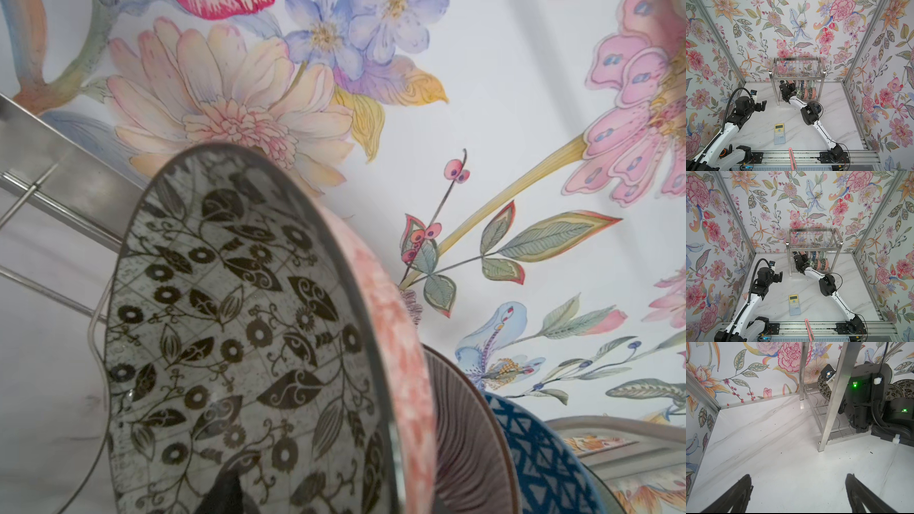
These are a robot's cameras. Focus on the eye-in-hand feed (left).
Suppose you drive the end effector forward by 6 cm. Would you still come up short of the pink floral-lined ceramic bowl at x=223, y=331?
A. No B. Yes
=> A.
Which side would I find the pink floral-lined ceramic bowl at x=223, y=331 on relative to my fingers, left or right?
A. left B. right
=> A.
